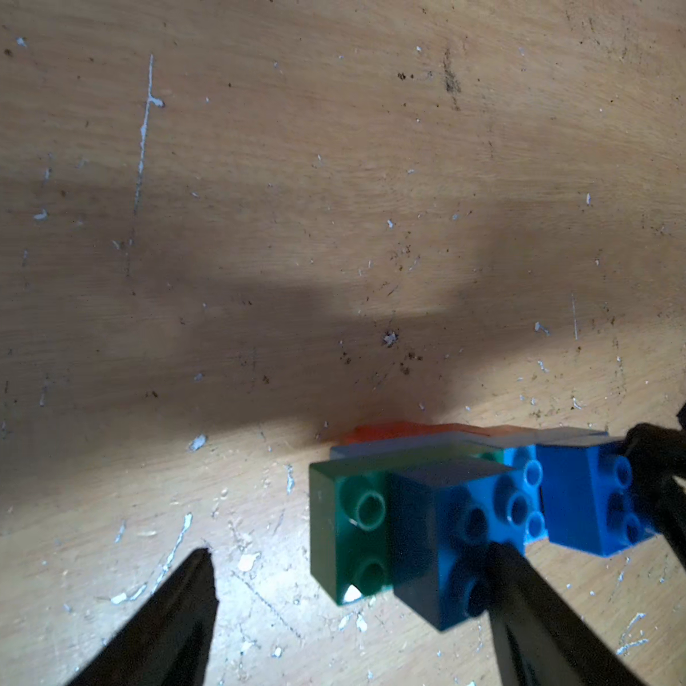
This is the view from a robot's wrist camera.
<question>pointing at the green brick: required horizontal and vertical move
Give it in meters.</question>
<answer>0.002 m to the right / 0.012 m up.</answer>
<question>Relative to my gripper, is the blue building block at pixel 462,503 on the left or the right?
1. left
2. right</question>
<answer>2</answer>
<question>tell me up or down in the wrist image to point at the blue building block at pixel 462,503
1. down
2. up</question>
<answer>2</answer>
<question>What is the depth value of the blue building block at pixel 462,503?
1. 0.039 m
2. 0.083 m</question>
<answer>2</answer>
